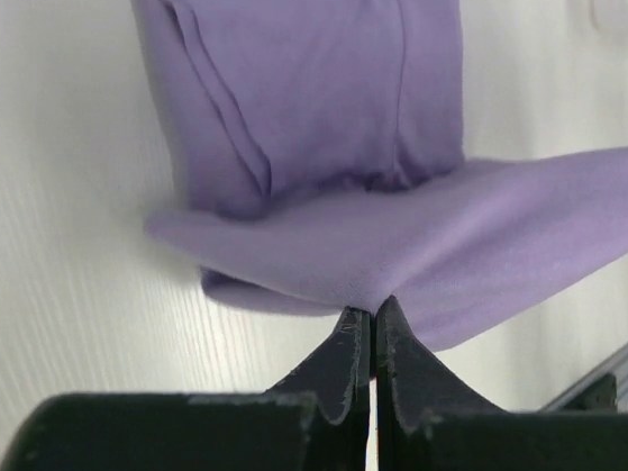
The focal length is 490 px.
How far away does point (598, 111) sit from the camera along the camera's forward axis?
516 millimetres

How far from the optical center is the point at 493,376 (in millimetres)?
446

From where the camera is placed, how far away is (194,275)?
11.49 inches

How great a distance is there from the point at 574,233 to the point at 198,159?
0.20 metres

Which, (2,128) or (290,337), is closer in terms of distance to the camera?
(2,128)

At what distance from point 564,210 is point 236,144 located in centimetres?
18.8

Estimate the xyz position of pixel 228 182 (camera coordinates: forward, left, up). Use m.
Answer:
(0.298, 0.049, 0.031)

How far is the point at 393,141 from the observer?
36.1cm

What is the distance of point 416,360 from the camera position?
0.300 ft

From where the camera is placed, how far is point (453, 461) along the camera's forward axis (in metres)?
0.03

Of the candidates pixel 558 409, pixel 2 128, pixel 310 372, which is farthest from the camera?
pixel 558 409

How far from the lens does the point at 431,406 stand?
0.07 metres

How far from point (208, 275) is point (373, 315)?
0.18m

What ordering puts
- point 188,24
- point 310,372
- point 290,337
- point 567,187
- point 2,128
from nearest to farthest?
point 310,372
point 567,187
point 2,128
point 188,24
point 290,337

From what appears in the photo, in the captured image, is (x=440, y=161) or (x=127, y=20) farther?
(x=440, y=161)

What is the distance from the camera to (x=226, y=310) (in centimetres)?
30.2

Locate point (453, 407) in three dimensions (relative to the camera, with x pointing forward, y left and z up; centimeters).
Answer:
(7.0, -2.1, -2.6)

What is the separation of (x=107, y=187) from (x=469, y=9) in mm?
316

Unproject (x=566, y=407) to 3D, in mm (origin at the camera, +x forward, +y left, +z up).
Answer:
(513, -287, -196)

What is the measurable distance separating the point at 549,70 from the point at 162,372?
0.44m

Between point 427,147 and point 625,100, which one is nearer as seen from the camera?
point 427,147

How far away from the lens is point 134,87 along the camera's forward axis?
26.9 centimetres

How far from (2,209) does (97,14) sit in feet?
0.35
